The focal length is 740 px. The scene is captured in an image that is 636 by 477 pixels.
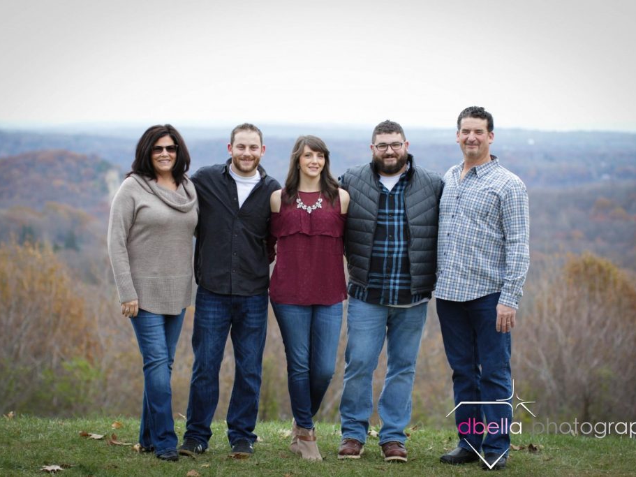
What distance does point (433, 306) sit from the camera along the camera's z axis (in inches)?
1132

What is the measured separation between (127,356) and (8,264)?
7296 millimetres

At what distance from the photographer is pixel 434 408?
26.3 meters

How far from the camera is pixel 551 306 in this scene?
98.5ft

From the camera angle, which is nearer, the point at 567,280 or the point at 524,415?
the point at 524,415

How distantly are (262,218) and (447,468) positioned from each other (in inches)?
88.4

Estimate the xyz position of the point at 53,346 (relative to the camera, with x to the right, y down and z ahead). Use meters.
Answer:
(-10.54, 4.28, 29.62)

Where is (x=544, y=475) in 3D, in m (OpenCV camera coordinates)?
(1.58, 1.66, 5.19)

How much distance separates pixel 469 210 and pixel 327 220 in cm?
103

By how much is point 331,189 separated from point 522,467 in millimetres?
2456

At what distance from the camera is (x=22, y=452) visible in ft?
17.5

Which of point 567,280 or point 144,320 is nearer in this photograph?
point 144,320

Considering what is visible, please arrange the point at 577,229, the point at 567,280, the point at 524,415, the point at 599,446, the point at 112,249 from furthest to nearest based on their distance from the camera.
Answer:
the point at 577,229
the point at 567,280
the point at 524,415
the point at 599,446
the point at 112,249

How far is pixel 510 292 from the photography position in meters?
5.14

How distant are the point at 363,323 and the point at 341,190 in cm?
100

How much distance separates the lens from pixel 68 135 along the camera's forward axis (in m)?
49.2

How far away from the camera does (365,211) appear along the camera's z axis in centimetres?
546

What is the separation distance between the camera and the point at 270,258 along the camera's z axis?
574 centimetres

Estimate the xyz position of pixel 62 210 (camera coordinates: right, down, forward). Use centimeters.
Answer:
(-1429, -156, 4159)

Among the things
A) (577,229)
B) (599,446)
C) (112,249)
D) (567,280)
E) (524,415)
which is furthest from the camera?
(577,229)

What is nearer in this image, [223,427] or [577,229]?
[223,427]

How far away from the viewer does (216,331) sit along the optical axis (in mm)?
5484

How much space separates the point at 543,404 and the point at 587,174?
22.4 meters
